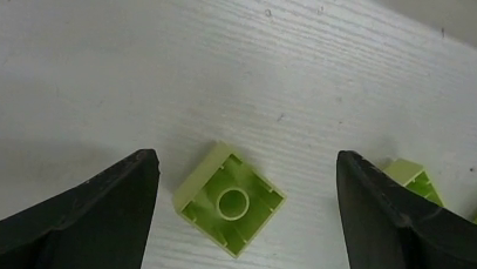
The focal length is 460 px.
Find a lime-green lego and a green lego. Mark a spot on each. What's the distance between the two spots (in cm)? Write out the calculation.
Lime-green lego: pixel (225, 197), depth ≈ 17.8 cm
Green lego: pixel (410, 174), depth ≈ 20.1 cm
Gap in the image plane ≈ 7.9 cm
Depth gap = 20.1 − 17.8 = 2.3 cm
Total distance = √(gap in the image plane² + depth gap²) = √(7.9² + 2.3²) = 8.2 cm
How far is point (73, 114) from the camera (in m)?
0.175
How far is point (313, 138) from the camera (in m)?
0.208
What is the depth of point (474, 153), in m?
0.237
